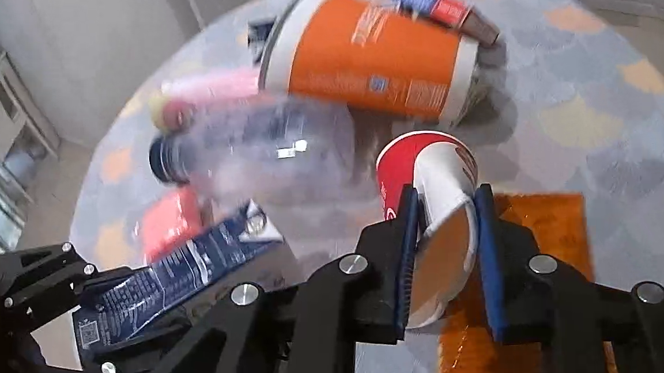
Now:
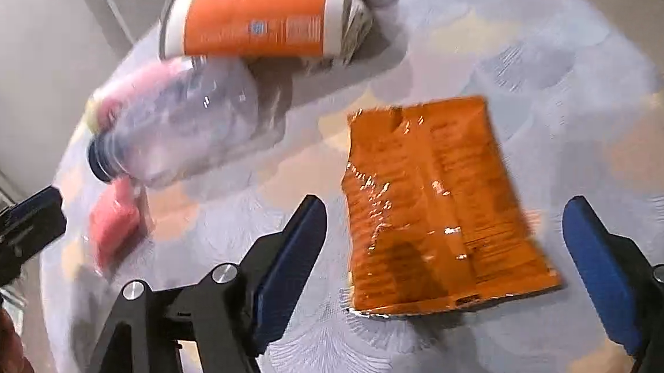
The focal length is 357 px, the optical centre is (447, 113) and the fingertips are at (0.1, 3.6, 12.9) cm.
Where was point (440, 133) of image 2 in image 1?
[541, 228]
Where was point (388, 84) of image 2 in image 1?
[494, 162]
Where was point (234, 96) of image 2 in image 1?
[331, 138]
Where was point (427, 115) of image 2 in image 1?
[532, 207]
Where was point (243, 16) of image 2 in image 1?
[362, 66]
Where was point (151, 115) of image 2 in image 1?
[236, 140]
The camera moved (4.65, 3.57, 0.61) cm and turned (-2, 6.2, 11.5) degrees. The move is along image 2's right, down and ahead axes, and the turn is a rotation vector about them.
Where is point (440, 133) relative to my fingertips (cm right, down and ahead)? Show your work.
Match in image 1: (541, 228)
Lens distortion: too large to triangulate
Depth by eye ≈ 17.6 cm
Right of the camera = (x − centre x) × depth ÷ focal length = (440 − 447) × 17.6 ÷ 357 = -0.3 cm
Down from the camera = (y − centre y) × depth ÷ focal length = (133 − 113) × 17.6 ÷ 357 = 1.0 cm
From the fingertips = (right, down, depth) − fingertips = (-0.3, 1.0, 17.6) − (0.1, 3.6, 12.9) = (-0.4, -2.6, 4.7) cm
Is that point where the fingertips would close? no
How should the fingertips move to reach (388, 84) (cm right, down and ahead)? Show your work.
Match in image 1: (494, 162)
Lens distortion: small
Without the rotation = (494, 162) rotated by (2, -6.2, -11.5) degrees = (463, 143)
Shift in x = 463 − 388 = 75 px
Pixels from centre = 463 − 447 = 16 px
Depth = (focal length × move right − pixels from centre × move ahead) ÷ shift = (357 × 4.65 − 16 × 0.61) ÷ 75 = (1660.05 − 9.76) ÷ 75 = 1650.29 ÷ 75 = 22.0 cm
Right of the camera = (x − centre x) × depth ÷ focal length = (388 − 447) × 22.0 ÷ 357 = -3.6 cm
Down from the camera = (y − centre y) × depth ÷ focal length = (84 − 113) × 22.0 ÷ 357 = -1.8 cm
From the fingertips = (right, down, depth) − fingertips = (-3.6, -1.8, 22.0) − (0.1, 3.6, 12.9) = (-3.7, -5.4, 9.1) cm
Is that point where the fingertips would close? no
